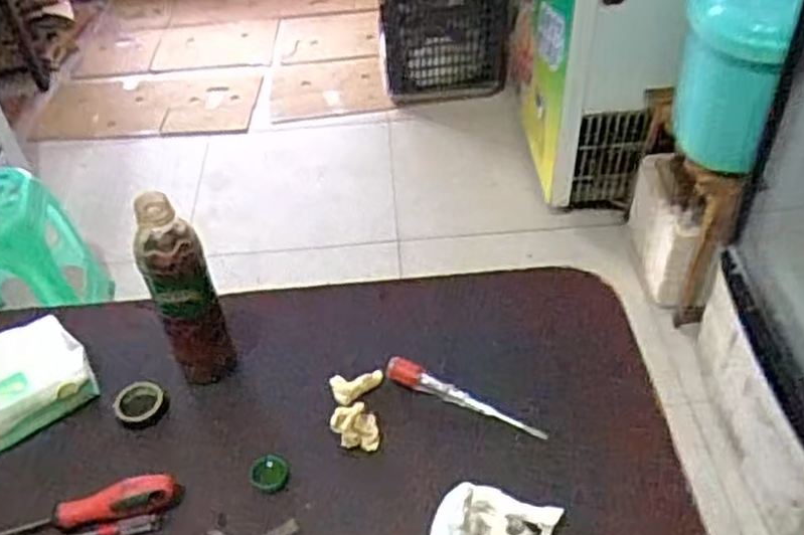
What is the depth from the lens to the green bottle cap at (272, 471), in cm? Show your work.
Opposite edges: (249, 473), (290, 473)
Actual size across the line of sight ≈ 3.8 cm
Apparent size = 290 − 249 = 41 px
Focal length ≈ 750 px
Distance from the camera = focal length × actual size / apparent size = 750 × 3.8 / 41 = 69.5 cm
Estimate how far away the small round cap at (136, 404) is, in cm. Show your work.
Opposite edges: (111, 405), (168, 405)
Actual size across the line of sight ≈ 5.7 cm
Apparent size = 168 − 111 = 57 px
Distance from the camera = focal length × actual size / apparent size = 750 × 5.7 / 57 = 75.0 cm
